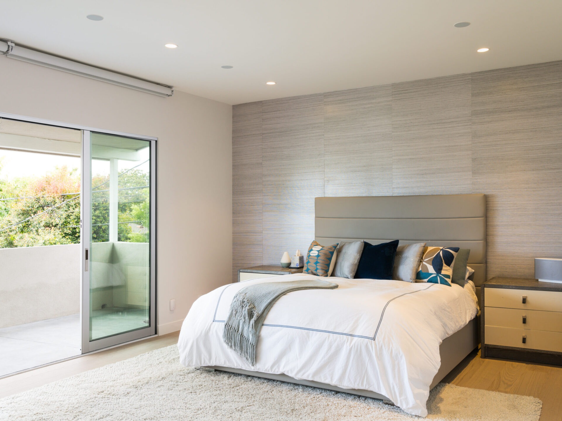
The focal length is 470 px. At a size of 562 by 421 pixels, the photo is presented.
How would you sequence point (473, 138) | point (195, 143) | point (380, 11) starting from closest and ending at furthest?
point (380, 11), point (473, 138), point (195, 143)

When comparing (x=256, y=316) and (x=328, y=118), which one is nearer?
(x=256, y=316)

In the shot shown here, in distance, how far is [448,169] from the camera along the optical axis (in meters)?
4.55

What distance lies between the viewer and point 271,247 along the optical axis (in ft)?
18.2

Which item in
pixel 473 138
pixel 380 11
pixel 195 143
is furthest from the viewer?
pixel 195 143

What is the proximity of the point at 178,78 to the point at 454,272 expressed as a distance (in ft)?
10.4

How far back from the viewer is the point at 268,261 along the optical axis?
5.57 m

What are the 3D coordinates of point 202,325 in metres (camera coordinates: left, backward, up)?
(0.57, -3.42, -0.84)

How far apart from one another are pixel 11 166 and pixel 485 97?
217 inches

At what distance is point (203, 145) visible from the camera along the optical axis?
17.7ft

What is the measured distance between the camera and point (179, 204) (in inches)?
199

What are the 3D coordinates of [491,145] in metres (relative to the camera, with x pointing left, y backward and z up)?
(-1.97, -4.37, 0.61)

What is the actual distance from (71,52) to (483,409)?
3.97m

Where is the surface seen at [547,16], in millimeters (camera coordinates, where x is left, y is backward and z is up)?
(-1795, -3152, 1311)

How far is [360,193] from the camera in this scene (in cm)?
500

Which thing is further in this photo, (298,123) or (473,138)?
(298,123)

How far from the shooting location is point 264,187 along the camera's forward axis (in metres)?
5.62

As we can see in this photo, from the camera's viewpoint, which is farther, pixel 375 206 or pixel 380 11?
pixel 375 206

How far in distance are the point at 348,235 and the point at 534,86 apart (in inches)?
86.8

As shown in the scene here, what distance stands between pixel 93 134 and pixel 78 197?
8.89ft

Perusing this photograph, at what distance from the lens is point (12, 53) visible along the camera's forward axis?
3.52 m

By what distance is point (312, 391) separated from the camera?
3.08m

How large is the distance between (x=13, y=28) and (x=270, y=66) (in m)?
2.02
